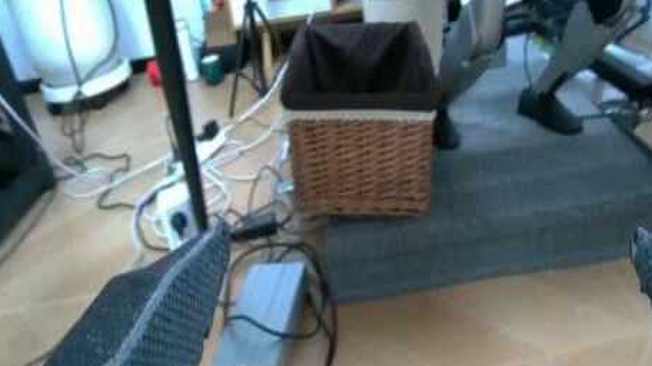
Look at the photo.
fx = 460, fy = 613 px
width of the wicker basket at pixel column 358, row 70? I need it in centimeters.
29.4 cm
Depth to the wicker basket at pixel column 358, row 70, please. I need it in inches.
50.3 in
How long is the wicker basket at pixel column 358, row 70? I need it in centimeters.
45.8 cm
